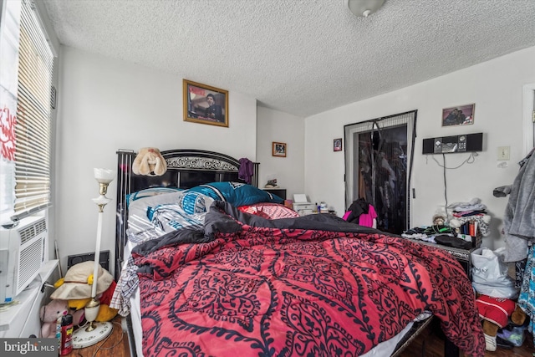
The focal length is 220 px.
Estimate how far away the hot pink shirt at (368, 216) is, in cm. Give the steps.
Edge pixels: (368, 204), (368, 227)
True size ≈ 30.6 cm
Size in the image = 227 − 204 = 23 px
Depth = focal length × true size / size in the image = 220 × 30.6 / 23 = 292.7 cm
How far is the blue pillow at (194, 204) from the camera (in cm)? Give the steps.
Edge pixels: (179, 200), (214, 200)
True size ≈ 31.9 cm
Size in the image = 214 − 179 = 35 px
Depth = focal length × true size / size in the image = 220 × 31.9 / 35 = 200.5 cm
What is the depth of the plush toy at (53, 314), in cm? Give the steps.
Edge pixels: (39, 317), (84, 317)
True size ≈ 33.9 cm
Size in the image = 84 − 39 = 45 px
Depth = focal length × true size / size in the image = 220 × 33.9 / 45 = 165.7 cm
